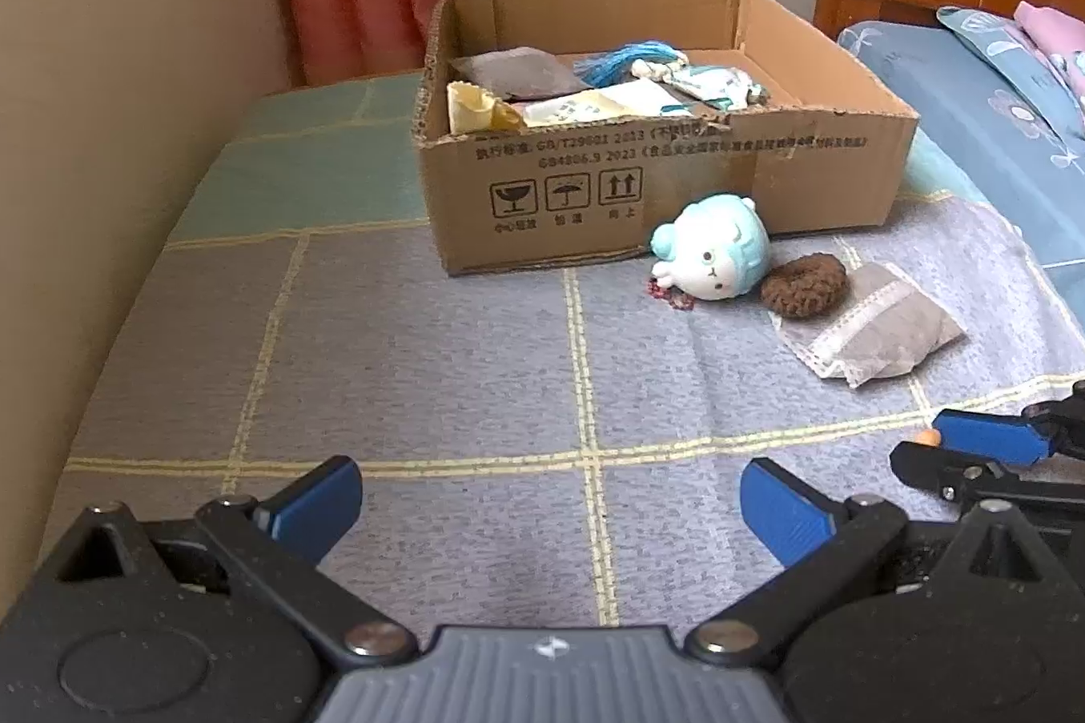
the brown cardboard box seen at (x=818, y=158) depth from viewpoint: 26 centimetres.
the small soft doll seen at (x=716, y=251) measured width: 5 centimetres.
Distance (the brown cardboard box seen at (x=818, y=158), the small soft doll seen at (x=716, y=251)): 8 centimetres.
